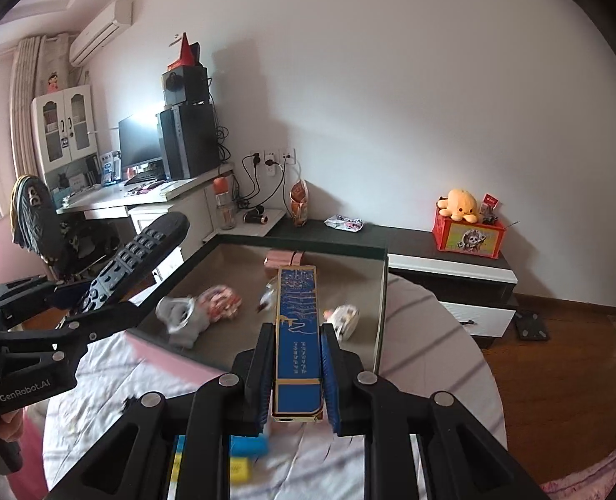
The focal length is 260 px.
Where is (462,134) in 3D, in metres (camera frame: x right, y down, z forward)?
(0.724, -0.551, 0.956)

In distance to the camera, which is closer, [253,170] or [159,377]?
[159,377]

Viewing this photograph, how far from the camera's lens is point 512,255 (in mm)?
1112

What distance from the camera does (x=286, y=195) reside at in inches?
53.13

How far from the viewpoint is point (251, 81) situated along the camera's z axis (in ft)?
3.598

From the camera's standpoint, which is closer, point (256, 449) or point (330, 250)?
point (256, 449)

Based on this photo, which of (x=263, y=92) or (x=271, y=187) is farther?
(x=271, y=187)

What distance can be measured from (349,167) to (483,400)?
115.7 centimetres

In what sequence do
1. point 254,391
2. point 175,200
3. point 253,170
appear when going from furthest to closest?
1. point 253,170
2. point 175,200
3. point 254,391

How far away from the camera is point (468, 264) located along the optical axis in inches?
37.11

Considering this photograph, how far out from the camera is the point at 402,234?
1189 mm

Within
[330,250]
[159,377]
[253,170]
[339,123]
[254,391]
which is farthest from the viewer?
[253,170]

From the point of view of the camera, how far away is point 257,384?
0.072 m

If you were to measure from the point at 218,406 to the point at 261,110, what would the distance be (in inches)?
53.58

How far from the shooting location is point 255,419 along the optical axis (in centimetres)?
6.1

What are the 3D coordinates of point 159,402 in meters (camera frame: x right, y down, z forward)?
(-0.044, 0.045, 0.057)

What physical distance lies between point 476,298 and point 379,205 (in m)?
0.645

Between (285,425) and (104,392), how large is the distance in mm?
220

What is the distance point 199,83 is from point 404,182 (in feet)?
3.692

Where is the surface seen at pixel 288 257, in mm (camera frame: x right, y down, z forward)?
(-27, 10, 357)

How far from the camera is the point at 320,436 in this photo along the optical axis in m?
0.180

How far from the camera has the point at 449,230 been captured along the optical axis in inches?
38.90

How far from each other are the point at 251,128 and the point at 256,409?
1.381m
